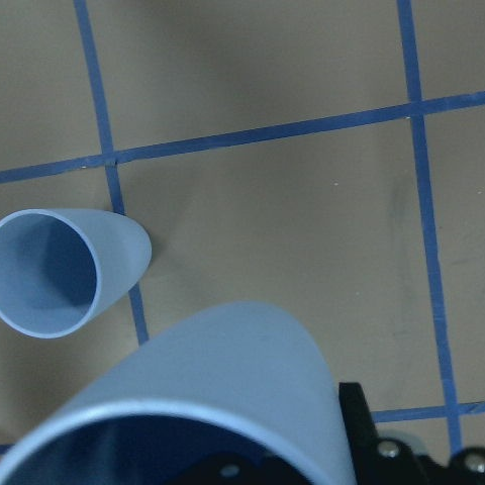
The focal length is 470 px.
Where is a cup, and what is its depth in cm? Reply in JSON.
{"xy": [54, 265], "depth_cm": 35.1}
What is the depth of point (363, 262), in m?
0.367
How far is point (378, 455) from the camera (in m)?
0.111
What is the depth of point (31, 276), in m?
0.329
